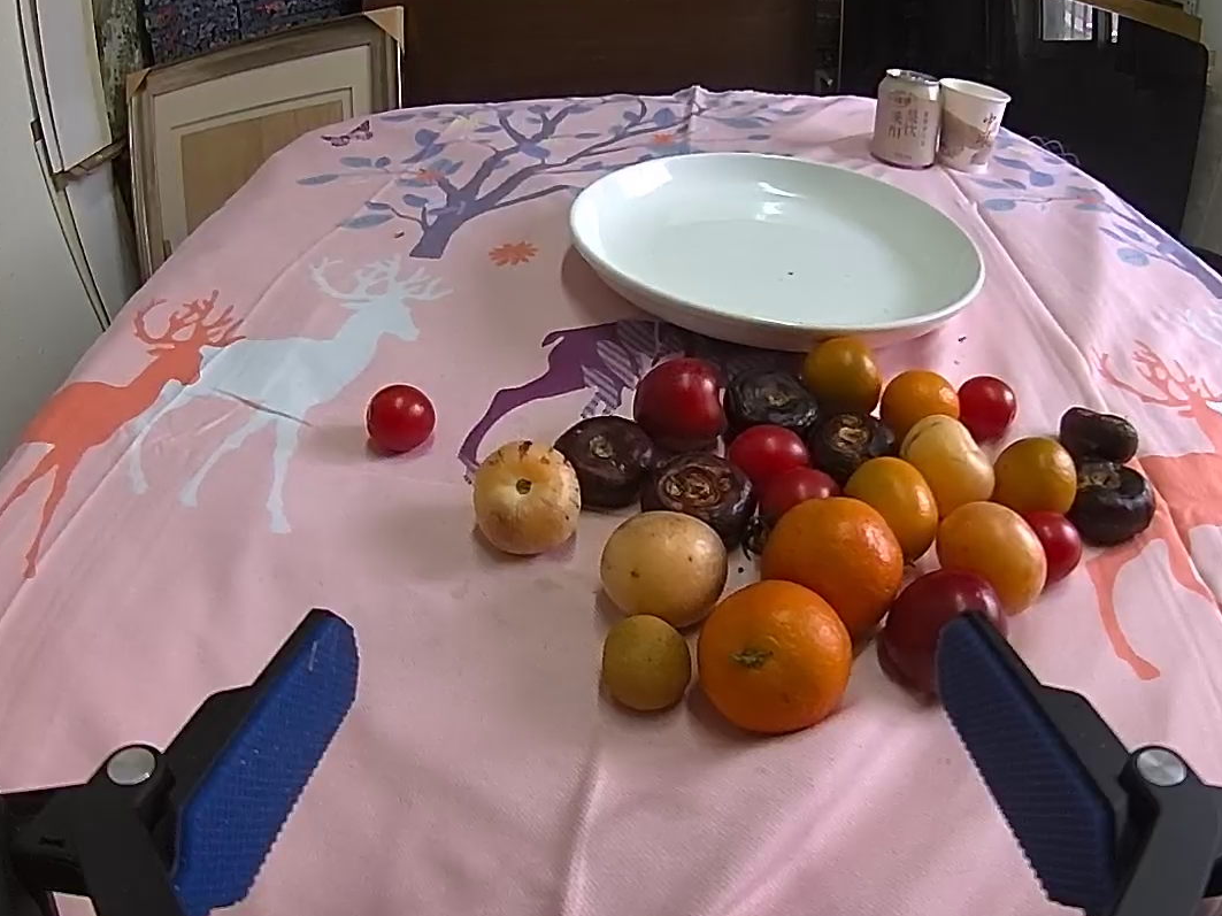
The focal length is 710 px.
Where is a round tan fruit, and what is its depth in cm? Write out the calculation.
Pixel: (529, 501)
Opposite edges: (527, 441), (527, 554)
Span in the image = 554 - 441 = 113 px
True span ≈ 4.0 cm
Depth = focal length * true span / span in the image = 710 * 4.0 / 113 = 25.1 cm
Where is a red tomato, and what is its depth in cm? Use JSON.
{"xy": [401, 414], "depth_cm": 29.4}
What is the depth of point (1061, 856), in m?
0.061
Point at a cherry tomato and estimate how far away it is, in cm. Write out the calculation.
Pixel: (676, 398)
Opposite edges: (634, 413), (720, 399)
Span in the image = sqrt((720 - 634)^2 + (413 - 399)^2) = 87 px
True span ≈ 3.6 cm
Depth = focal length * true span / span in the image = 710 * 3.6 / 87 = 29.4 cm
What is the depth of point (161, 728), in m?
0.179
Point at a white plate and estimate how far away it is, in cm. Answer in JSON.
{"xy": [746, 247], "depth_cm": 45.1}
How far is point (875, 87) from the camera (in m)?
1.229
